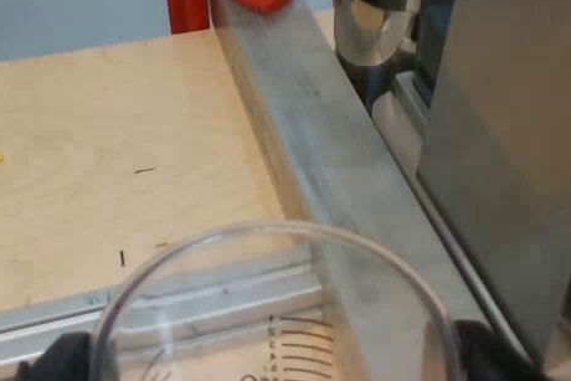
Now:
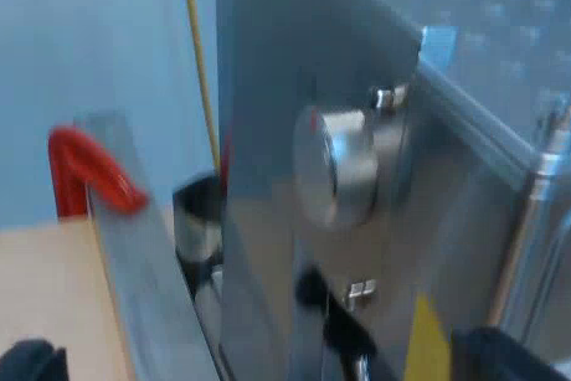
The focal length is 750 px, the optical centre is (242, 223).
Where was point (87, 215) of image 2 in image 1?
[209, 25]
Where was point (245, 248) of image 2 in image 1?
[501, 2]
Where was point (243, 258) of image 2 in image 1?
[494, 20]
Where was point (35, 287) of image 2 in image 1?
[154, 109]
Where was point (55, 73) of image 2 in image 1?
out of view
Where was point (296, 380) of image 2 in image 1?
out of view
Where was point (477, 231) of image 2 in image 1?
out of view
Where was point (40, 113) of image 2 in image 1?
out of view
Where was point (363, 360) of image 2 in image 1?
out of view
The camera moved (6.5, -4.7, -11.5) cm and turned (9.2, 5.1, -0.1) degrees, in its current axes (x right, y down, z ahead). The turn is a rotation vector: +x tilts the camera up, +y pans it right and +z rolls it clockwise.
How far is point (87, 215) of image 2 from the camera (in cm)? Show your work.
In image 1: (209, 25)
Lens distortion: small
Corrected for the turn = (209, 25) rotated by (-9.2, -5.1, 0.1) degrees = (144, 149)
Parallax in y = 149 - 215 = -66 px
Pixels from centre = 149 - 223 = -74 px
Depth = (focal length × move down - pixels from centre × move ahead) / parallax = (750 × (-4.7) - (-74) × (-11.5)) / (-66) = (-3525 - 851) / (-66) = -4376 / (-66) = 66.3 cm
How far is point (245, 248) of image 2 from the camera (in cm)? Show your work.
In image 1: (501, 2)
Lens distortion: small
Corrected for the turn = (501, 2) rotated by (-9.2, -5.1, 0.1) degrees = (421, 132)
Parallax in x = 421 - 245 = 176 px
Pixels from centre = 421 - 242 = 179 px
Depth = (focal length × move right - pixels from centre × move ahead) / parallax = (750 × 6.5 - 179 × (-11.5)) / 176 = (4875 - (-2058.5)) / 176 = 6933.5 / 176 = 39.4 cm
